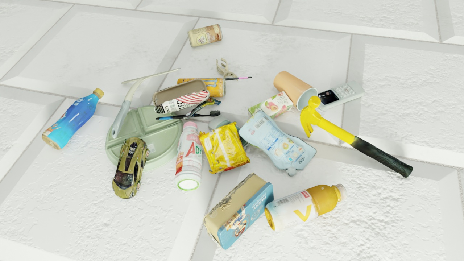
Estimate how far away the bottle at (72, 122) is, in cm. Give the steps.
Edges: (48, 144), (102, 90)
Real size ~ 22.5 cm
Size in pixels = sqrt((102 - 48)**2 + (144 - 90)**2) = 76 px
Focal length ~ 330 px
Depth = focal length * real size / size in pixels = 330 * 22.5 / 76 = 97.7 cm
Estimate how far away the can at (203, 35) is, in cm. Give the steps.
Edges: (189, 39), (221, 31)
Real size ~ 11.8 cm
Size in pixels = sqrt((221 - 189)**2 + (39 - 31)**2) = 33 px
Depth = focal length * real size / size in pixels = 330 * 11.8 / 33 = 118.0 cm
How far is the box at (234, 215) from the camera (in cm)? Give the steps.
Edges: (269, 182), (213, 239)
Real size ~ 18.2 cm
Size in pixels = sqrt((269 - 213)**2 + (239 - 182)**2) = 80 px
Depth = focal length * real size / size in pixels = 330 * 18.2 / 80 = 75.1 cm
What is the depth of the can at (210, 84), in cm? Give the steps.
Edges: (176, 83), (225, 83)
Real size ~ 15.0 cm
Size in pixels = 225 - 176 = 49 px
Depth = focal length * real size / size in pixels = 330 * 15.0 / 49 = 101.0 cm
